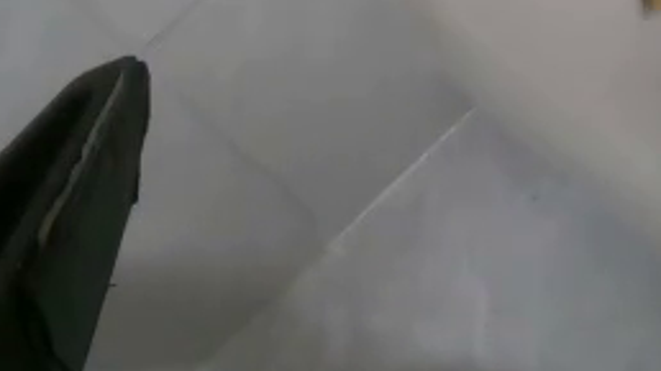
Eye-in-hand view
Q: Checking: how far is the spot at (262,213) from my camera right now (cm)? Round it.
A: 92 centimeters
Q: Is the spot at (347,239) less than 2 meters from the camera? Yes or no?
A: Yes
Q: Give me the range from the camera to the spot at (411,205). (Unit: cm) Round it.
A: 99 centimeters
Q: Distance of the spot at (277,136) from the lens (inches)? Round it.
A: 34 inches
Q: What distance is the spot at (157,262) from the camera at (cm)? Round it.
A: 88 centimeters
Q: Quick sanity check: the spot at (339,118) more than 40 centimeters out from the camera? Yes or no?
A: Yes
